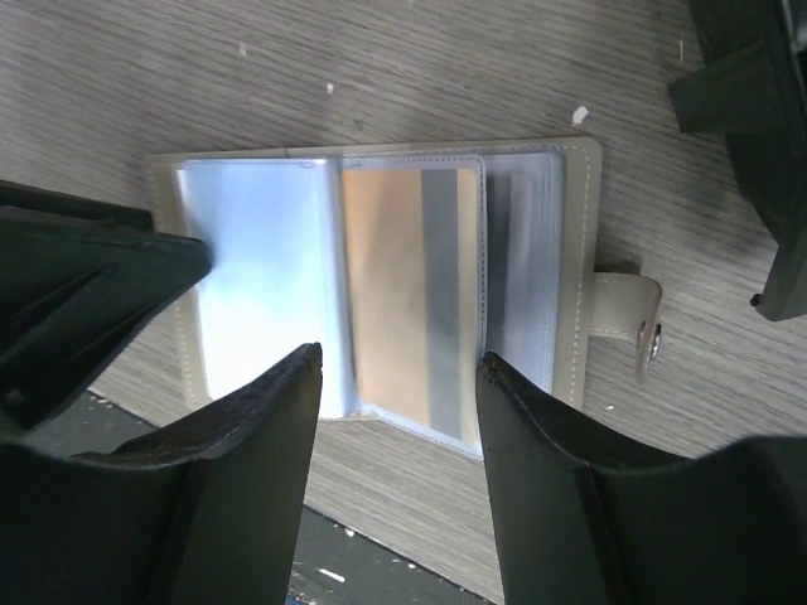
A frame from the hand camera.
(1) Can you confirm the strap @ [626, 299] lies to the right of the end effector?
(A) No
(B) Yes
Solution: B
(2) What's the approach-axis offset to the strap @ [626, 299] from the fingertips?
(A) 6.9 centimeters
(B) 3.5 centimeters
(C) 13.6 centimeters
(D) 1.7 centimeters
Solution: D
